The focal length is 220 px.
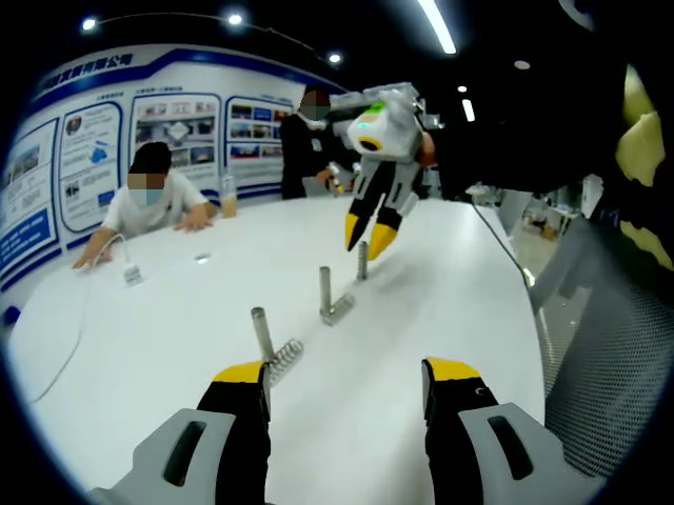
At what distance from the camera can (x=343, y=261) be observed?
40.7 cm

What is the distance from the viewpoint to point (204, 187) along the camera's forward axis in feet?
5.937

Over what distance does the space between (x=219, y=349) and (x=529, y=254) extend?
11.919 feet

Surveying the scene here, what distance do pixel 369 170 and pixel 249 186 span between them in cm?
232.2

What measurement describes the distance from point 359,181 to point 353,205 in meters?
0.035

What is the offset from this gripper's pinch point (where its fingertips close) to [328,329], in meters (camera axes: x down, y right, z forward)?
(0.018, -0.018, 0.115)

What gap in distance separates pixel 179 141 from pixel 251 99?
944 mm

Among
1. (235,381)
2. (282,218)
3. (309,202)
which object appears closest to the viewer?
(235,381)

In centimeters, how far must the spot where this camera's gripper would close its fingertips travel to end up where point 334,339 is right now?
10.5

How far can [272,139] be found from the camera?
228.6cm

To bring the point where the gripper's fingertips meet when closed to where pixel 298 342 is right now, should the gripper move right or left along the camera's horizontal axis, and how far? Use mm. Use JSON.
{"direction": "left", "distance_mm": 47}

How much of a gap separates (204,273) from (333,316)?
10.26 inches

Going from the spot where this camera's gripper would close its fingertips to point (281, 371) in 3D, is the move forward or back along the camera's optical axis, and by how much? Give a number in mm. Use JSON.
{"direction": "forward", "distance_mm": 57}

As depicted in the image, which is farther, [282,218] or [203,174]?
[203,174]

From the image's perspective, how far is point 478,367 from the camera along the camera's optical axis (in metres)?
0.165

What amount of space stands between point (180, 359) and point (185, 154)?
2.148 meters

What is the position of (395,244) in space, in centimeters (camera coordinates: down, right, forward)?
(-3.1, 12.2, 50.0)

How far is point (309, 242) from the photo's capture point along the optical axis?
511 mm

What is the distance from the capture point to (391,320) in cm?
24.5

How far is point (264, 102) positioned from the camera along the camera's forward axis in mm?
2004

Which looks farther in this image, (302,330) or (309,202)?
(309,202)

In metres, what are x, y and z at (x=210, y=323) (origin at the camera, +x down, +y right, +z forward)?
(0.078, -0.158, 0.225)

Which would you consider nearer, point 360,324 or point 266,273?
point 360,324

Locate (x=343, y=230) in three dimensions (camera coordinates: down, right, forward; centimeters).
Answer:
(-7.4, 0.5, 60.5)

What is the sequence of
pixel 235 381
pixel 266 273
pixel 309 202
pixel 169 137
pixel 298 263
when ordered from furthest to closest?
pixel 169 137
pixel 309 202
pixel 298 263
pixel 266 273
pixel 235 381

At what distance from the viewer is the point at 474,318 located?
237 mm

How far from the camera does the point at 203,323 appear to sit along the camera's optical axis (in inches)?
8.82
